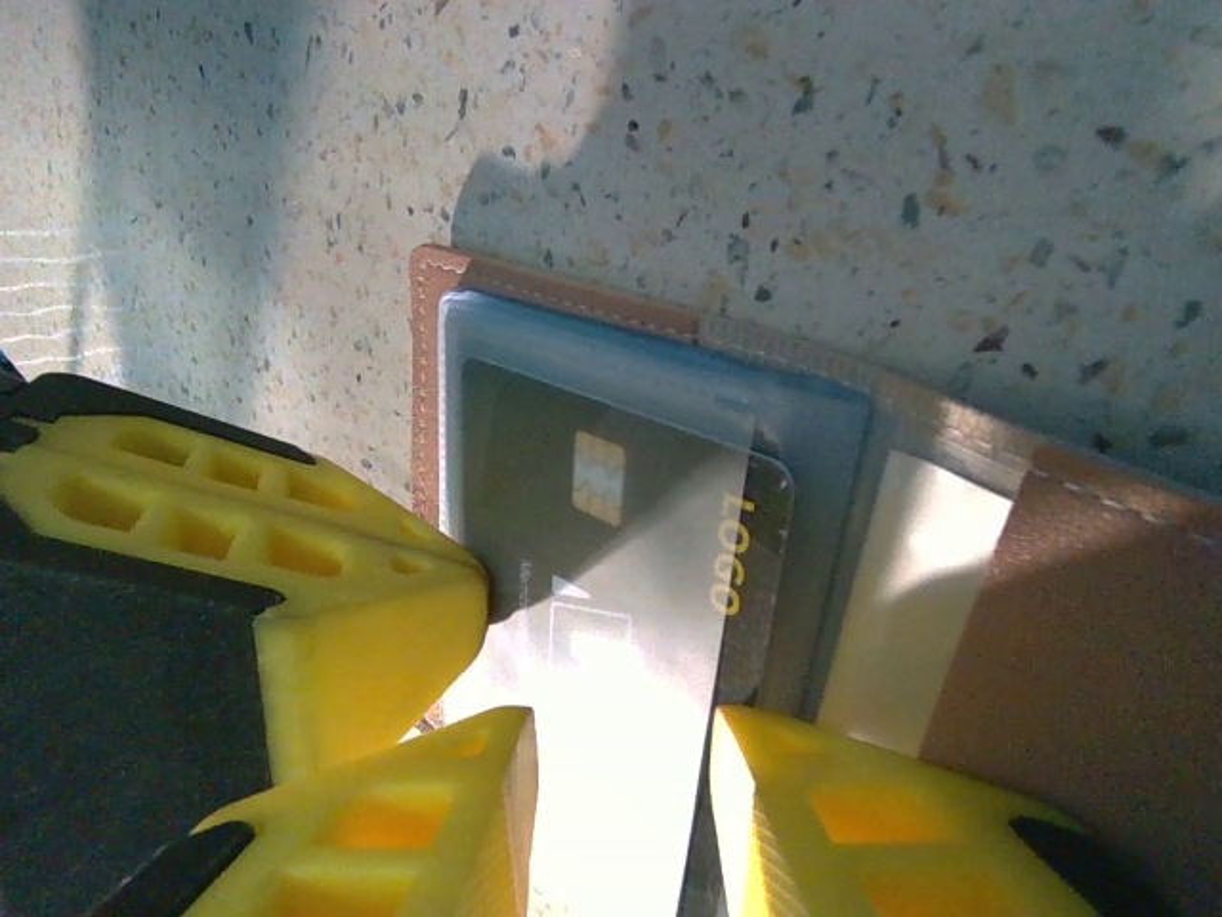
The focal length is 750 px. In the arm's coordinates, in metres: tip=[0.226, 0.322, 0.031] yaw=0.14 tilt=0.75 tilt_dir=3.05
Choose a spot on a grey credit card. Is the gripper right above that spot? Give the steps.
Grey credit card: pixel (631, 516)
Spot straight below the gripper: (663, 716)
Offset right in the picture ≈ -0.005 m
Offset up in the picture ≈ 0.027 m
Picture right, in the arm's axes = (cos(yaw), sin(yaw)) = (cos(0.14), sin(0.14)) = (0.990, 0.140)
Picture up, in the arm's axes = (-sin(yaw), cos(yaw)) = (-0.140, 0.990)
Move = offset right × picture right + offset up × picture up = -0.005 × (0.990, 0.140) + 0.027 × (-0.140, 0.990) = (-0.009, 0.026) m
Target = tip + move = (0.226, 0.322) + (-0.009, 0.026) = (0.217, 0.348) m
Distance to move = √((-0.009)² + 0.026²) = 0.028 m
Lined up (within 0.02 m)? 0.028 ≥ 0.02, so no
